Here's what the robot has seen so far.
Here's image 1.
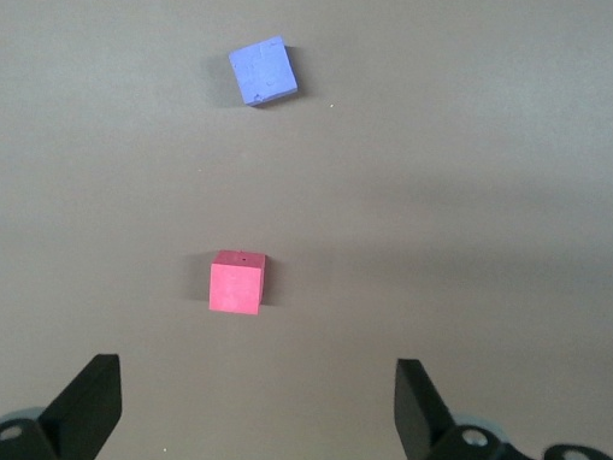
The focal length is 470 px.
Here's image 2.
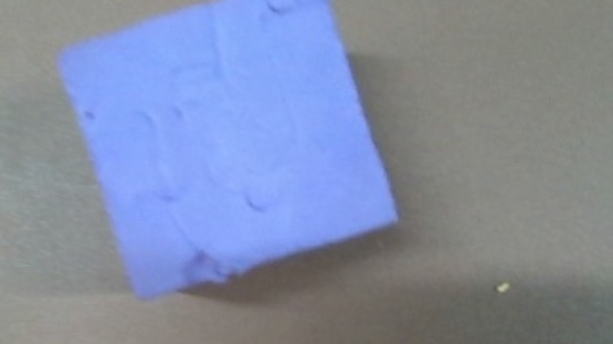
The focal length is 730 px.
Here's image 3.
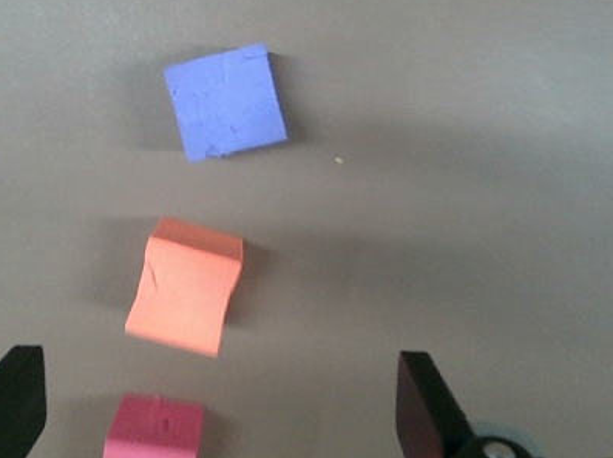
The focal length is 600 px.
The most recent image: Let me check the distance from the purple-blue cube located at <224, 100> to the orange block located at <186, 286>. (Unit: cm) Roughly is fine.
12 cm.
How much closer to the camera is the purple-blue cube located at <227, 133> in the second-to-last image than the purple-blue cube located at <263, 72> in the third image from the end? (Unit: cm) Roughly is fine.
35 cm.
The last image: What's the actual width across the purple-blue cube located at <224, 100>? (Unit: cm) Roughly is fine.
6 cm.
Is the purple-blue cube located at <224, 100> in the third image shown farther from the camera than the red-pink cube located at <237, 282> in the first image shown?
No.
